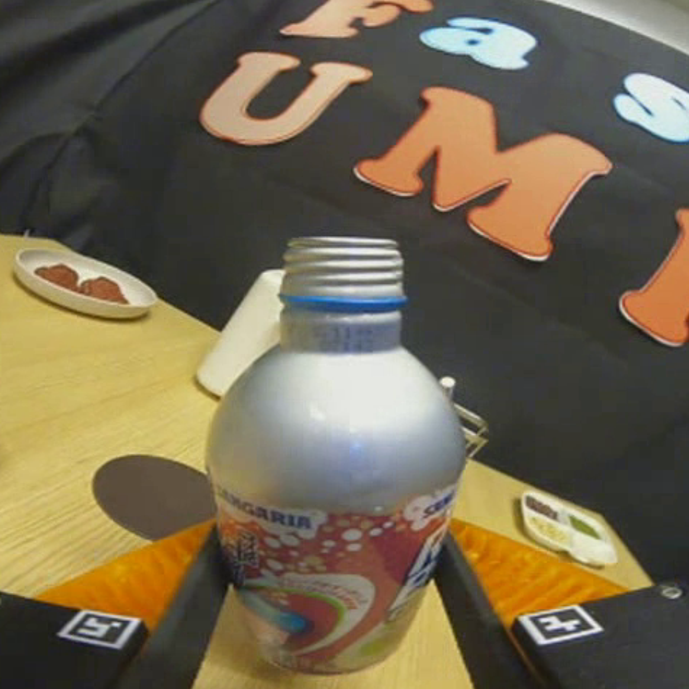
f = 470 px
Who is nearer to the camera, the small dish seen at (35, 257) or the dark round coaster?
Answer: The dark round coaster
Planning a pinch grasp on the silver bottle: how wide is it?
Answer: 2.3 in
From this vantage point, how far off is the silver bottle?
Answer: 3.8 in
